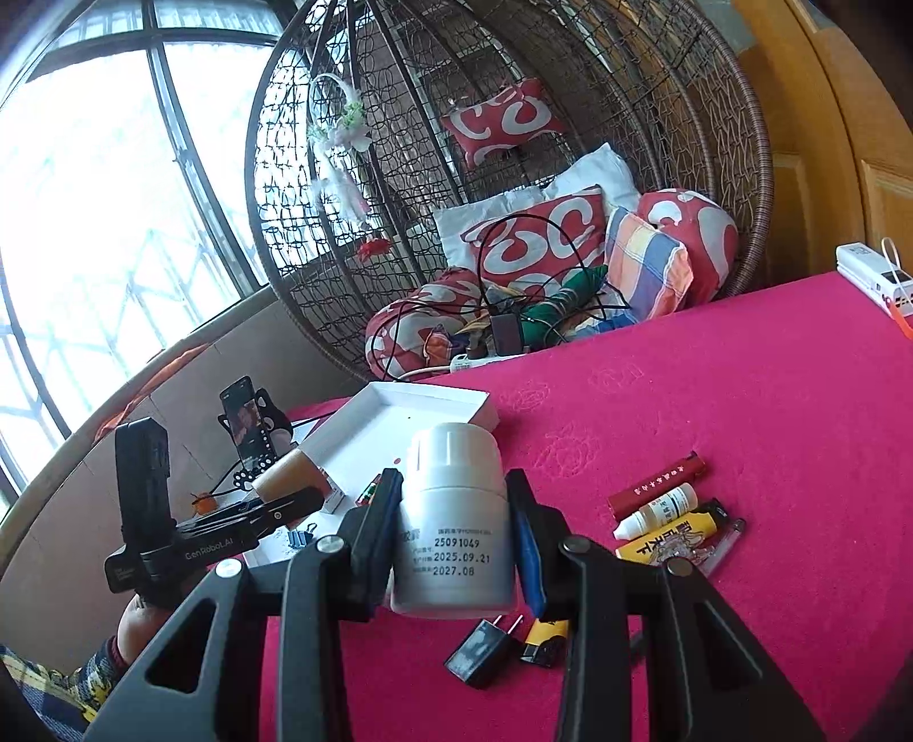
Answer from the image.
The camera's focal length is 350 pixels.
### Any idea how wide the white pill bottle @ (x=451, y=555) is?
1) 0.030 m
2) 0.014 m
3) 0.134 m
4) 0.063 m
1

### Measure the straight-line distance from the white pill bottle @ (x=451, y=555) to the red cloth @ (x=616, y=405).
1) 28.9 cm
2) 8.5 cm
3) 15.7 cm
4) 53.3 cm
1

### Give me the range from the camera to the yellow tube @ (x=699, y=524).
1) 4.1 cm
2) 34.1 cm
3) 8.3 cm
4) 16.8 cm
4

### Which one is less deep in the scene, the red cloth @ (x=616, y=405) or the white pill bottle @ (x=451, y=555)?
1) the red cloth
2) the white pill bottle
2

